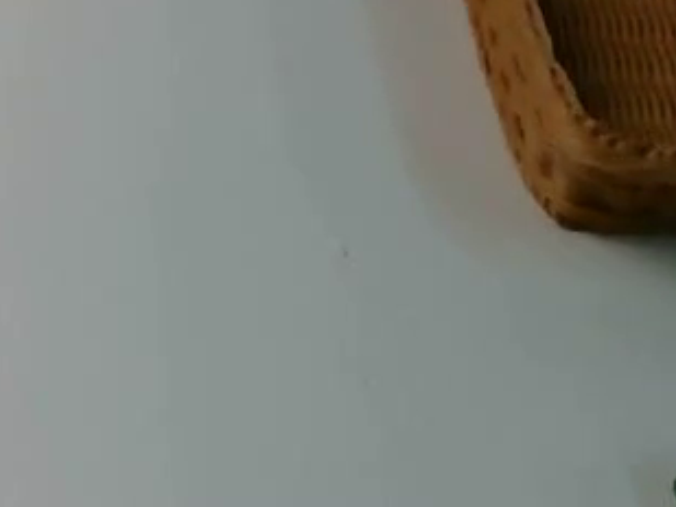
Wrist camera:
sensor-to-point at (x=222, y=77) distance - 21.9 inches.
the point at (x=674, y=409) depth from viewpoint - 20.6 inches.
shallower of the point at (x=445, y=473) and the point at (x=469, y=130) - The point at (x=445, y=473).
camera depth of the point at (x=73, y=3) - 21.9 inches.
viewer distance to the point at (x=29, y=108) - 20.4 inches.
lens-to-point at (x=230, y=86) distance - 21.9 inches.
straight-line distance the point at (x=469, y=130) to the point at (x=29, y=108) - 7.3 inches.
